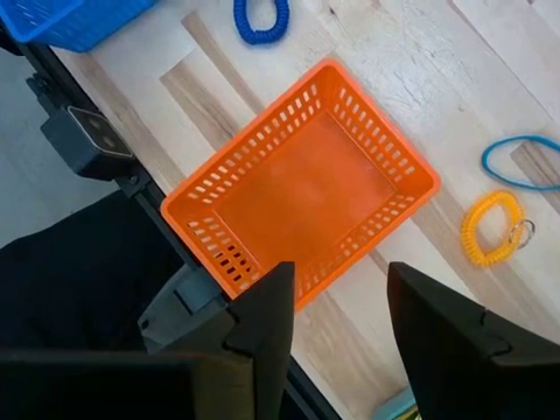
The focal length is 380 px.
**Is it more than 89 mm in a straight line from the gripper's fingertips to the orange basket seen at (306,191)?
Options: Yes | No**
Yes

**Relative to the yellow coil seen at (492,229), which way is the orange basket seen at (306,191) in the photo: right or left?
Options: left | right**
left

